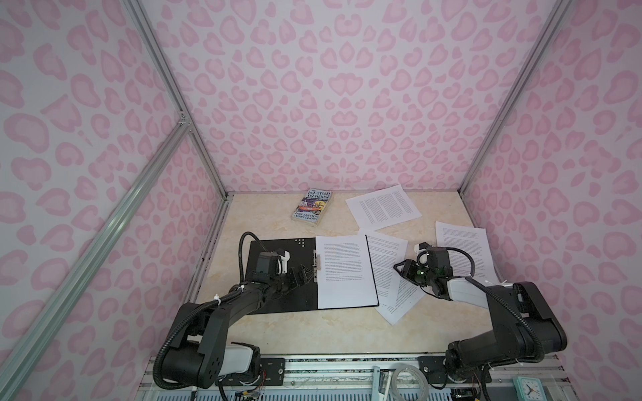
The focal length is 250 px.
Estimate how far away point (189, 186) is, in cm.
100.8
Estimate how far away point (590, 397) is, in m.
0.675
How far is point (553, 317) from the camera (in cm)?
45.7
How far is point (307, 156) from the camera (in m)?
1.117
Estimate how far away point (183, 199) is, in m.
0.961
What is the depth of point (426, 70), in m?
0.861
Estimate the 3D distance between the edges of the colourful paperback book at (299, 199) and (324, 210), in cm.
14.0
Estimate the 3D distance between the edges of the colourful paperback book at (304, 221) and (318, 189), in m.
0.186
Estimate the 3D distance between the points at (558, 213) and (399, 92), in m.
0.645
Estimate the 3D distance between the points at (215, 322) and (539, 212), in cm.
100.3
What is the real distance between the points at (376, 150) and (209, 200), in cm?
79.6
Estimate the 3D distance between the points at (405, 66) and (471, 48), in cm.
20.9
